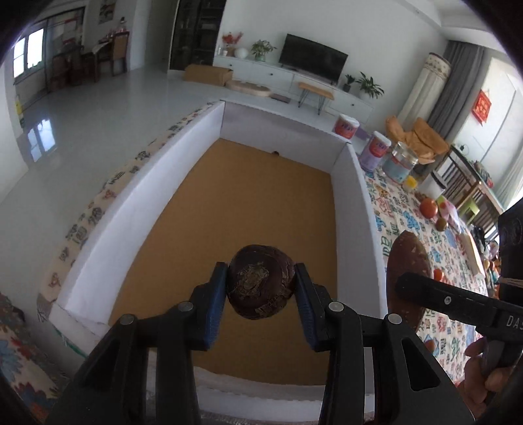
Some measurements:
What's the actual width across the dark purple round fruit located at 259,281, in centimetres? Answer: 3.6 centimetres
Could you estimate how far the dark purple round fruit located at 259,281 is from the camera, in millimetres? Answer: 104 millimetres
